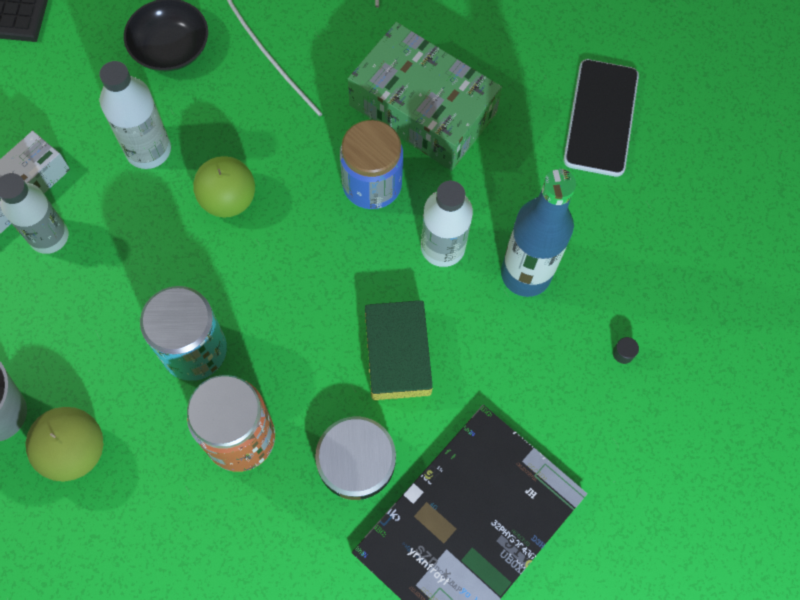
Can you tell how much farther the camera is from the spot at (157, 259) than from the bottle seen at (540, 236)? About 151mm.
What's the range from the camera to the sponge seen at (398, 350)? About 1085mm.
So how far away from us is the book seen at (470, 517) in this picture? About 1043mm.
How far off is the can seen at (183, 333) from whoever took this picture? About 1006mm.
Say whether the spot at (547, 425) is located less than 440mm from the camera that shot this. Nope.
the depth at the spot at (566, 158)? About 1198mm.
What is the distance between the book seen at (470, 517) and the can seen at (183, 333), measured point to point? About 355mm.
